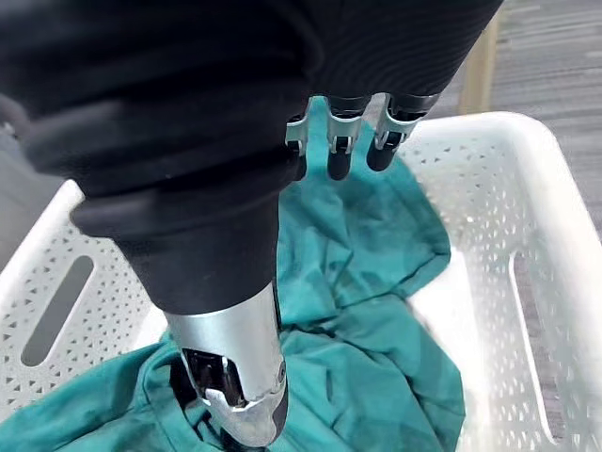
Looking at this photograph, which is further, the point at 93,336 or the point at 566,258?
the point at 93,336

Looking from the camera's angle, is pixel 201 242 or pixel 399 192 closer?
pixel 201 242

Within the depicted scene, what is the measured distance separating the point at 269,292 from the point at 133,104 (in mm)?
51

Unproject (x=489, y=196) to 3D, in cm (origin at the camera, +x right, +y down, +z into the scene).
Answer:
(15.0, -3.1, 21.7)

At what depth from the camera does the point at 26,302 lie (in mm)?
218

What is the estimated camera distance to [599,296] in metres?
0.12

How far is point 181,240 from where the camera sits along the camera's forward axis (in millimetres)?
59

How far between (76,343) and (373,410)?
0.26m

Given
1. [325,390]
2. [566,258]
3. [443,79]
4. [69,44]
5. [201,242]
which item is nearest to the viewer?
[69,44]

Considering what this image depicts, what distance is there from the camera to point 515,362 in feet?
0.62

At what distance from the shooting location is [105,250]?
0.28 meters

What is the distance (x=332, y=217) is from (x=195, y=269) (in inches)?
7.64

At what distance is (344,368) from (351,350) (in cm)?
1.4

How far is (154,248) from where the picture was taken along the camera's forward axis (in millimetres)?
60

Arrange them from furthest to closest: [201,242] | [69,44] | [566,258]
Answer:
[566,258], [201,242], [69,44]

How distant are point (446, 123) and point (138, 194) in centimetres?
21.1

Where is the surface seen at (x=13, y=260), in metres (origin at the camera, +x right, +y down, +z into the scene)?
(-0.218, 0.018, 0.218)

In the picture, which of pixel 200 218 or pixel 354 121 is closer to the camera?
pixel 200 218

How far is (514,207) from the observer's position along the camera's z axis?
18.7 cm

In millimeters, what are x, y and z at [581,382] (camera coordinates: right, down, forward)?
(125, 63, 120)

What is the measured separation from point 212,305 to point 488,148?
0.22 meters

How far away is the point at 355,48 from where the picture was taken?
0.212 feet

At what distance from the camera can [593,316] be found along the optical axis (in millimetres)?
119
